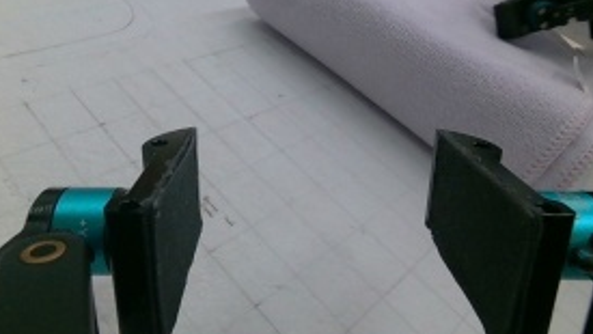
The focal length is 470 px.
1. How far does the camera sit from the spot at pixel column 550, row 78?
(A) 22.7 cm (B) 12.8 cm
(A)
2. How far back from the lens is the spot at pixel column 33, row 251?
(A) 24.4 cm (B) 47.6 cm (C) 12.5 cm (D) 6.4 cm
(D)
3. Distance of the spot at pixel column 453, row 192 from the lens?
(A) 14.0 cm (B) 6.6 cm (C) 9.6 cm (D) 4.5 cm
(C)
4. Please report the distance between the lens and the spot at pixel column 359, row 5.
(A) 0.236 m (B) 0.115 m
(A)
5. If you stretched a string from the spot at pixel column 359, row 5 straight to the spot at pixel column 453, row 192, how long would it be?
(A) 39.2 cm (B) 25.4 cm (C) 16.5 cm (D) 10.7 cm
(C)
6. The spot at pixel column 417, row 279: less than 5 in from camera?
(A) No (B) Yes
(A)
